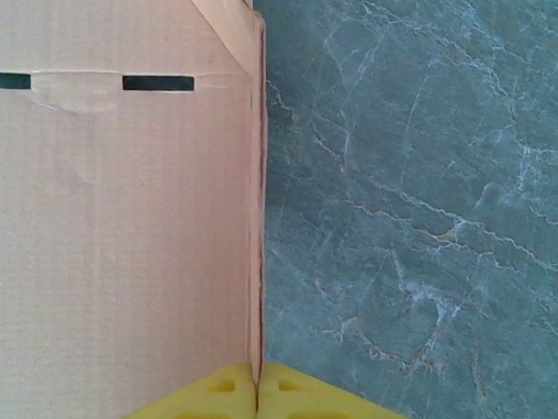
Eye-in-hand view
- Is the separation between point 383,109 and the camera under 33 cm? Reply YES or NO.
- YES
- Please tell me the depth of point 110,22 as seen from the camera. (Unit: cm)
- 13.1 cm
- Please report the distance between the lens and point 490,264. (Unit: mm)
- 168 mm
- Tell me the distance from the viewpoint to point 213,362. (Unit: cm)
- 13.0 cm
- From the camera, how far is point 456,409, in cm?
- 15.8 cm
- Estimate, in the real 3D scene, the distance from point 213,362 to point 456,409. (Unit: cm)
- 9.4 cm
